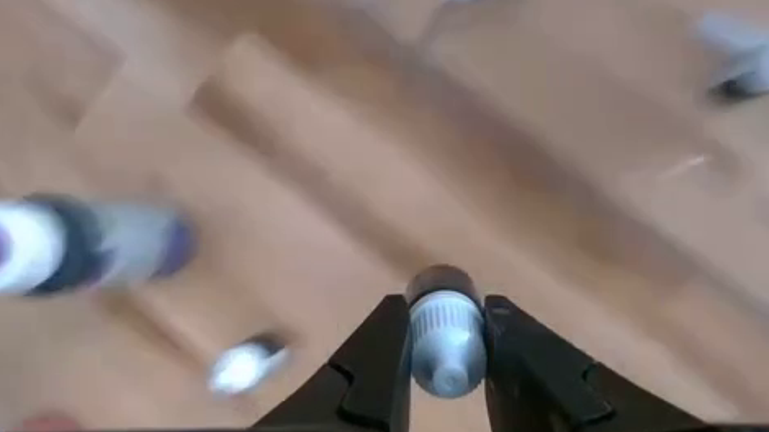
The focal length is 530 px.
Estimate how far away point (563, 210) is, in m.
0.233
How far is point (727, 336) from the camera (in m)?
0.226
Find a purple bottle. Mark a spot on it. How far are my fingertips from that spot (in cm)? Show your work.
Where the fingertips would meet: pixel (448, 316), depth ≈ 10.9 cm
Purple bottle: pixel (38, 246), depth ≈ 16.3 cm
Forward = object depth - fingertip depth = 16.3 - 10.9 = 5.4 cm
Right of the fingertips ≈ -12.1 cm
Down from the fingertips ≈ -1.2 cm
Total distance = √(forward² + right² + down²) = √(5.4² + (-12.1)² + (-1.2)²) = 13.3 cm
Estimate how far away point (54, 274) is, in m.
0.170
